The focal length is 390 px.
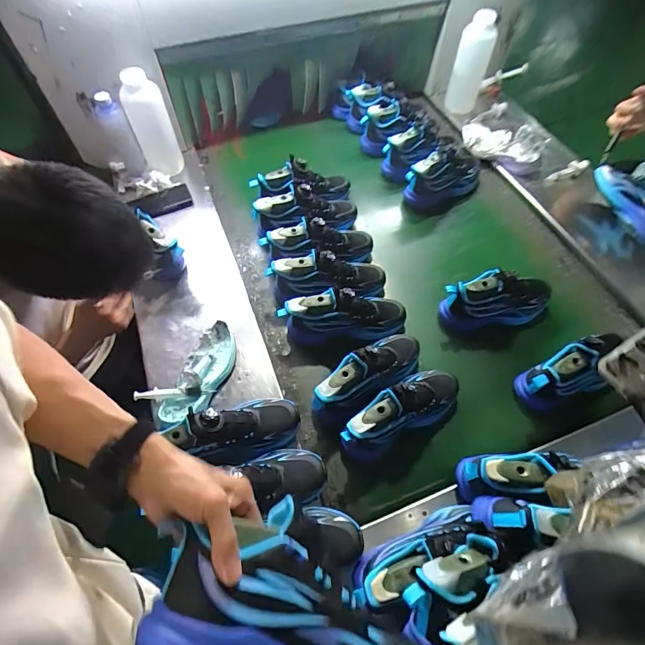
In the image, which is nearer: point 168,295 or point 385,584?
point 385,584

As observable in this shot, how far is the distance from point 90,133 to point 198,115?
298 mm

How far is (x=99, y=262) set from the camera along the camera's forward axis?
1.703 feet

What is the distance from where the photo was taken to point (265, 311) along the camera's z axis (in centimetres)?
88.2

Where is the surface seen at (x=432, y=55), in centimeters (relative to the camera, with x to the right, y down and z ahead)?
(32.6, -78.9, 115.3)

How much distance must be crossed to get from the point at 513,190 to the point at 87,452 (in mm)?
1080

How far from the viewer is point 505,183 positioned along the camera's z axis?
1033mm

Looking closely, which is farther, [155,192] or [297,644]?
[155,192]

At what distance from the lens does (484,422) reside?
79.7cm

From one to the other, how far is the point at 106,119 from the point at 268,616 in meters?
1.11

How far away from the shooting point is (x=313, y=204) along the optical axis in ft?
3.00

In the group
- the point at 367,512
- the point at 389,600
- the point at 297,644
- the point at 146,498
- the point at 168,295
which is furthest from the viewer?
the point at 168,295

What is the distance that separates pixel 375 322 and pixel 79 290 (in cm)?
52.0

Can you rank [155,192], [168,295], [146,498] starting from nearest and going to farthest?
[146,498]
[168,295]
[155,192]

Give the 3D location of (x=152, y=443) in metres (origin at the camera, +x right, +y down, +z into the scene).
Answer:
(-0.156, 0.112, 0.360)

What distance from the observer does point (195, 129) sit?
49.49 inches

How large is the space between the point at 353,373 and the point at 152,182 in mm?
776

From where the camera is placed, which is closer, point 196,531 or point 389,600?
point 196,531

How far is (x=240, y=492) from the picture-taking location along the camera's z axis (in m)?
0.38

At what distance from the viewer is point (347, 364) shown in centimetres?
69.2

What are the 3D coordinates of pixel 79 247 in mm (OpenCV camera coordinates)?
(-314, -96, 504)

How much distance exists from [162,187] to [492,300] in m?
0.88

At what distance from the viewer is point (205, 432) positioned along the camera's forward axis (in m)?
0.59
